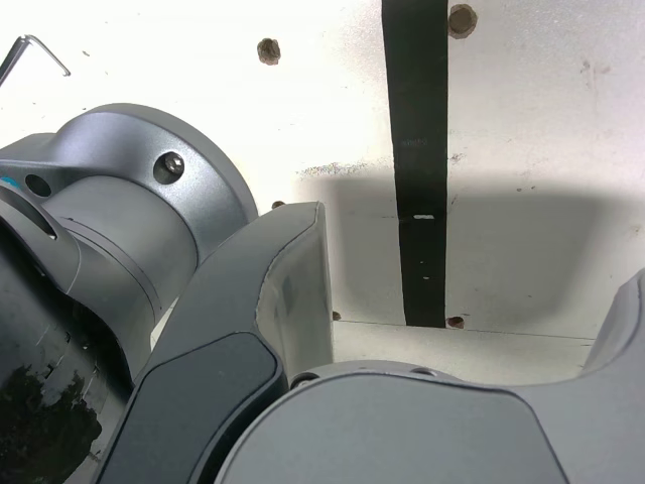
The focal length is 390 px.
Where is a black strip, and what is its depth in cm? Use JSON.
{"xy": [421, 151], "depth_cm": 14.8}
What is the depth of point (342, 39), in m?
0.131
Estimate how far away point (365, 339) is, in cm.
22.2
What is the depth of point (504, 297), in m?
0.181
